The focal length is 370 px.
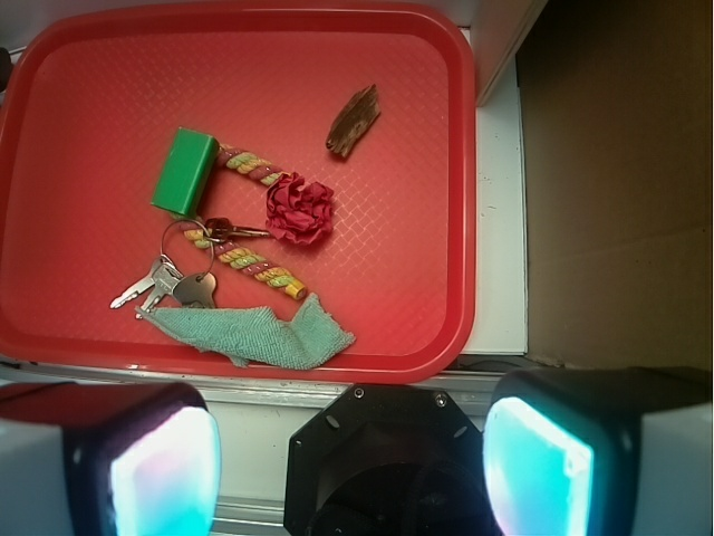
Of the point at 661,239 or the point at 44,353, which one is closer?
the point at 661,239

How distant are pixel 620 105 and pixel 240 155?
0.246m

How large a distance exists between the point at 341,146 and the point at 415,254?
100 millimetres

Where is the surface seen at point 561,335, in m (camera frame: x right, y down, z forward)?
(0.152, 0.042, 0.245)

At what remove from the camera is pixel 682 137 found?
0.145 m

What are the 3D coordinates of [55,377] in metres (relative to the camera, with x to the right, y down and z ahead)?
(-0.230, 0.085, 0.281)

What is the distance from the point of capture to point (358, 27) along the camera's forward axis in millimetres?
298

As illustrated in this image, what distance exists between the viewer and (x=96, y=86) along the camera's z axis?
0.986 feet

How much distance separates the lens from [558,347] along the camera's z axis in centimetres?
24.8

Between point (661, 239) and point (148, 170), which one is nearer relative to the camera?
point (661, 239)

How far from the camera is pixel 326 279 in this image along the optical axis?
28.3 centimetres

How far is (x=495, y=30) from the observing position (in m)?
0.248

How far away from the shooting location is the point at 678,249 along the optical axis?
151 millimetres

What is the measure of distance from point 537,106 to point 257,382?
30.2 centimetres

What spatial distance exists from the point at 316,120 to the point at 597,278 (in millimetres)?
229

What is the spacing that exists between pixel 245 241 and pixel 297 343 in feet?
0.290

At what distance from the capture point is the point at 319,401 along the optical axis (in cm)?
27.9

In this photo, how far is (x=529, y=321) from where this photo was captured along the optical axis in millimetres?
285

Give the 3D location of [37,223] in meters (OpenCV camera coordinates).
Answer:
(-0.254, -0.042, 0.292)

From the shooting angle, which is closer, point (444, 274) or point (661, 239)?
point (661, 239)

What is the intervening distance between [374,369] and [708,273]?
0.197m
